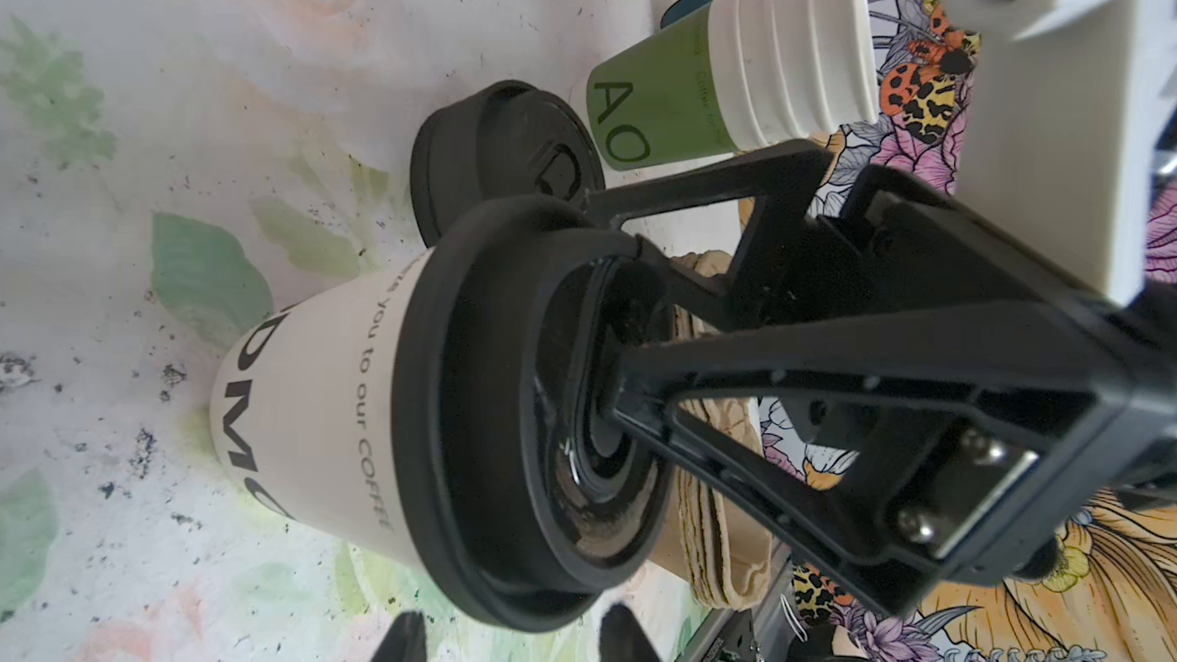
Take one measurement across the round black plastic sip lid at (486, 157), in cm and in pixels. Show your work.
Real size ~ 8.7 cm
Edges: (410, 180), (585, 128)
Size in pixels = sqrt((585 - 410)**2 + (180 - 128)**2) = 183 px
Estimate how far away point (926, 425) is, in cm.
11.0
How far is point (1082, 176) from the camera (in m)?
0.11
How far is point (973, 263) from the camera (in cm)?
12.1
